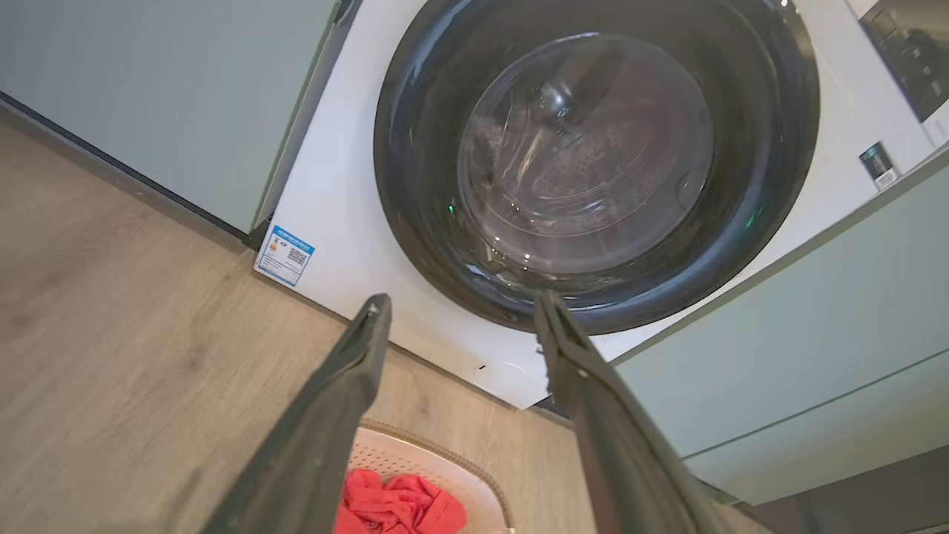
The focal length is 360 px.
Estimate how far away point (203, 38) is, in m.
0.407
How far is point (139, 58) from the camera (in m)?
0.428
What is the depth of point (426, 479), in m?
0.495
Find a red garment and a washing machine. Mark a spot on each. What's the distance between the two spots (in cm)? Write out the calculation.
Red garment: at (406, 506), depth ≈ 46.8 cm
Washing machine: at (597, 150), depth ≈ 45.1 cm
Offset across the image ≈ 51.9 cm
Depth offset = 46.8 - 45.1 = 1.7 cm
Distance = sqrt(offset across the image^2 + depth offset^2) = sqrt(51.9^2 + 1.7^2) = 51.9 cm
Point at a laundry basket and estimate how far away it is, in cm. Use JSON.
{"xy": [394, 453], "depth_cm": 46.6}
